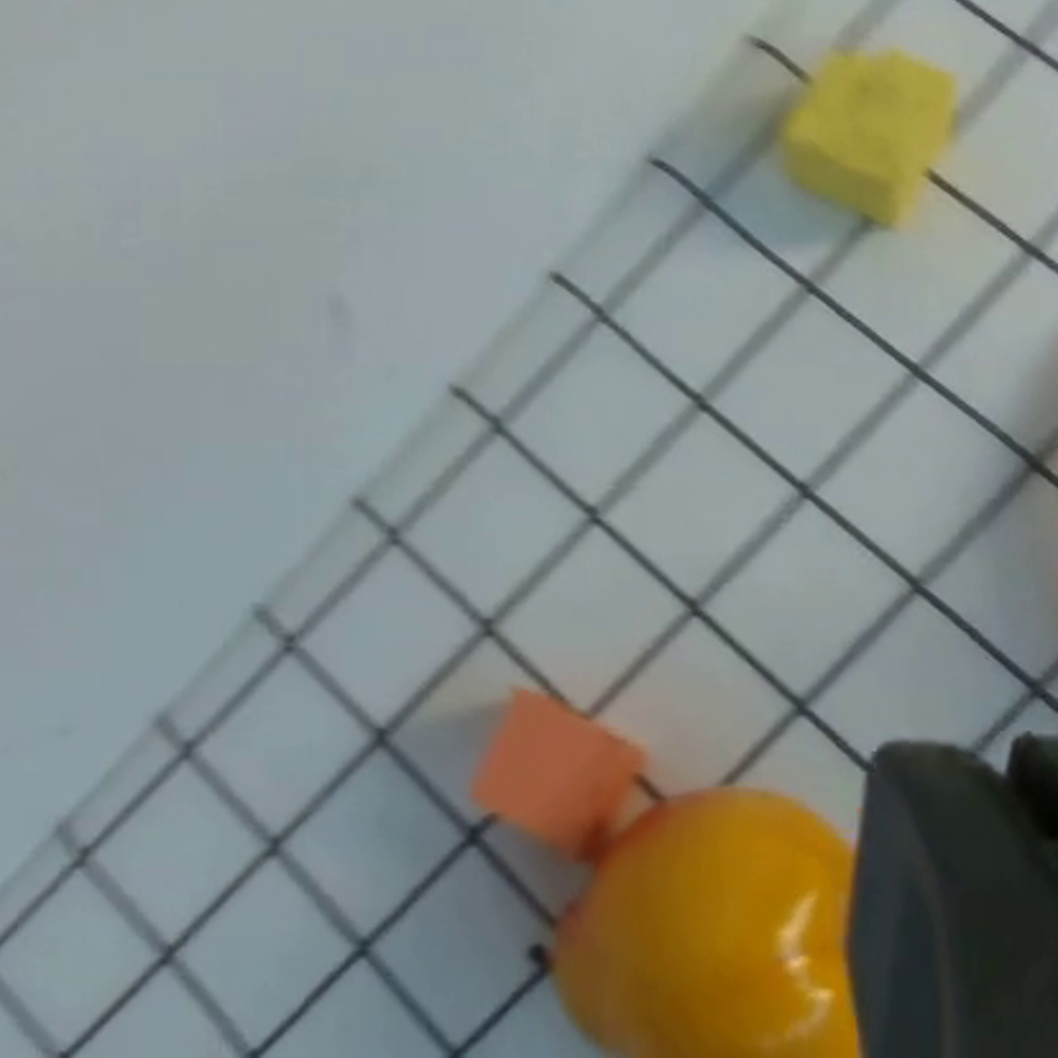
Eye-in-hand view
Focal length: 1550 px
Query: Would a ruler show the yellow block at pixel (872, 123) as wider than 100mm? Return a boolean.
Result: False
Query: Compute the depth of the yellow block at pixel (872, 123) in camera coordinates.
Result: 479mm.
